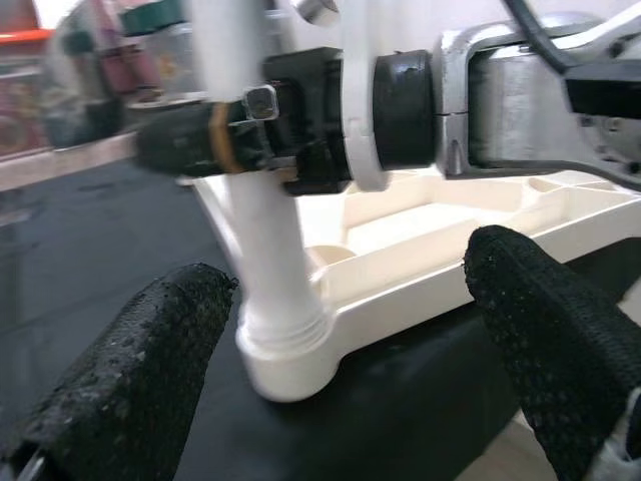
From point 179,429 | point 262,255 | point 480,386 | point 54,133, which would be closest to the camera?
point 179,429

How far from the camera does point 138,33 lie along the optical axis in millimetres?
833

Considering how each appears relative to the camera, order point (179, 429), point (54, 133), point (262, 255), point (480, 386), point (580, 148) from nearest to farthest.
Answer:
point (179, 429)
point (580, 148)
point (262, 255)
point (480, 386)
point (54, 133)

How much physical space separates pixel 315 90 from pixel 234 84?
0.116 feet

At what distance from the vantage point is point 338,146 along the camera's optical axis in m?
0.163

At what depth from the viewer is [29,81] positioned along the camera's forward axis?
92.3cm

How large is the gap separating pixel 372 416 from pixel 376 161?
13.9 centimetres

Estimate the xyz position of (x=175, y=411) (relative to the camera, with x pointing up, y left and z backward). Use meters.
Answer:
(-0.030, 0.025, -0.071)

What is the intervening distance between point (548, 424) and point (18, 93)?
1161mm

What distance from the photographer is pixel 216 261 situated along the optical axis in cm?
38.7

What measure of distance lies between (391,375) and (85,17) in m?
1.173

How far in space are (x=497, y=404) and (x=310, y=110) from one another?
0.774ft

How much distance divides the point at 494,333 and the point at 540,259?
0.019 m

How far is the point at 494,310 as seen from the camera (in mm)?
87

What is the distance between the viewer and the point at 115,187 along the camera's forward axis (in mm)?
626

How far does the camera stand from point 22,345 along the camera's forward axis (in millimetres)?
311

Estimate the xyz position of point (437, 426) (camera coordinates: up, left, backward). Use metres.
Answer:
(-0.114, -0.069, -0.244)

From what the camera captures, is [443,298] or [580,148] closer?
[580,148]

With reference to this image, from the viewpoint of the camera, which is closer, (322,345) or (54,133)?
(322,345)

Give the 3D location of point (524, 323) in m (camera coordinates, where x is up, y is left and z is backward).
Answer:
(-0.016, -0.037, -0.075)

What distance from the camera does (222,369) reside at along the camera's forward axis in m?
0.261

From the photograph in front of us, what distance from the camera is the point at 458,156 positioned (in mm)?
159

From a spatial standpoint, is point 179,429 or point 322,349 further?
point 322,349
